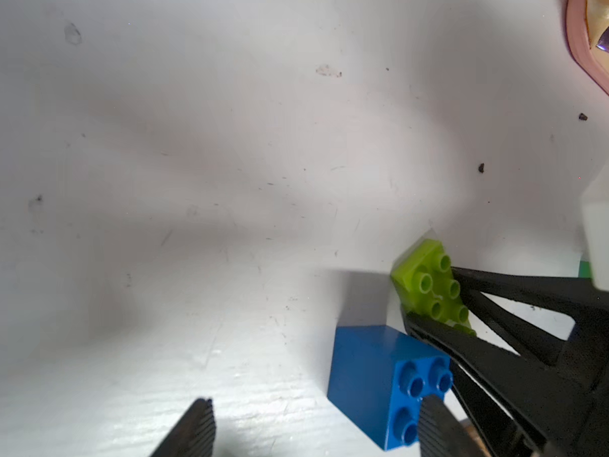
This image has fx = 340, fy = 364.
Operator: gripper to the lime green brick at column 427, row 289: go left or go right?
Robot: right
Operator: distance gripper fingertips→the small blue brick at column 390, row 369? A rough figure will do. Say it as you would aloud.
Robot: four centimetres
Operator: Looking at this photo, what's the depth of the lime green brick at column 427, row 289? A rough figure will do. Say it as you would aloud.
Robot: seventeen centimetres
